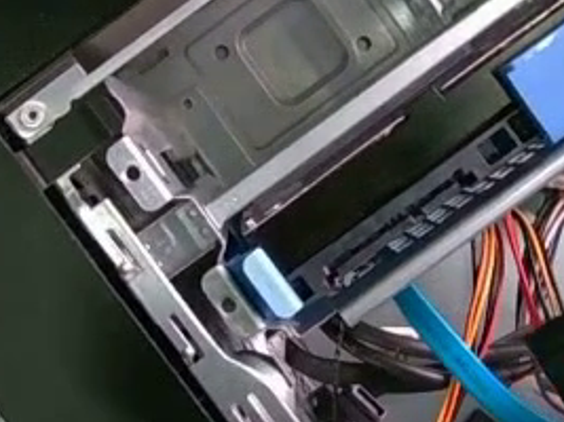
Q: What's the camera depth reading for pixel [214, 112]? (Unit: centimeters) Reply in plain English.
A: Pixel [214, 112] lies at roughly 33.6 cm from the camera.
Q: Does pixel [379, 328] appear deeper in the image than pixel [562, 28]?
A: Yes.
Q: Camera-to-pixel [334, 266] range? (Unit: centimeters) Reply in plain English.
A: The scene depth at pixel [334, 266] is 19.3 cm.
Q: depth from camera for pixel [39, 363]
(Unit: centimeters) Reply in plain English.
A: In this image, the depth of pixel [39, 363] is roughly 17.1 cm.
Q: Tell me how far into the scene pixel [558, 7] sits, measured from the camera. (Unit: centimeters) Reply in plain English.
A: The distance from the camera to pixel [558, 7] is 18.9 cm.
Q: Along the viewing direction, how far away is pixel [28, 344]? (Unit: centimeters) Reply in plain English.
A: Pixel [28, 344] sits 17.1 cm from the camera.
